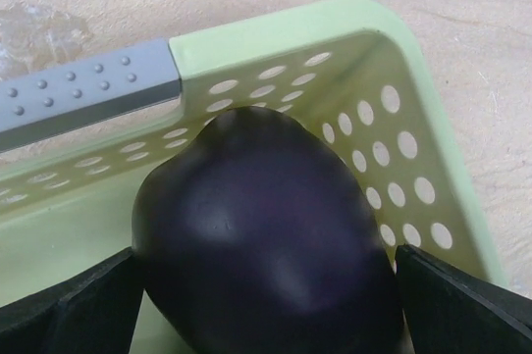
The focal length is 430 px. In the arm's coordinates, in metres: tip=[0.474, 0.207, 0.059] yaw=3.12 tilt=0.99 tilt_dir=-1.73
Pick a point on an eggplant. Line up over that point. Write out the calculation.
Eggplant: at (269, 276)
Spot straight below the gripper: (270, 263)
Offset right in the picture ≈ -0.009 m
Offset up in the picture ≈ -0.002 m
Picture right, in the arm's axes = (cos(yaw), sin(yaw)) = (cos(3.12), sin(3.12)) = (-1.000, 0.022)
Picture up, in the arm's axes = (-sin(yaw), cos(yaw)) = (-0.022, -1.000)
Move = offset right × picture right + offset up × picture up = -0.009 × (-1.000, 0.022) + (-0.002) × (-0.022, -1.000) = (0.009, 0.002) m
New position = tip + move = (0.474, 0.207) + (0.009, 0.002) = (0.483, 0.209) m
Distance to move = √(0.009² + 0.002²) = 0.009 m
Lined up to begin with (within 0.02 m)? 0.009 < 0.02, so yes
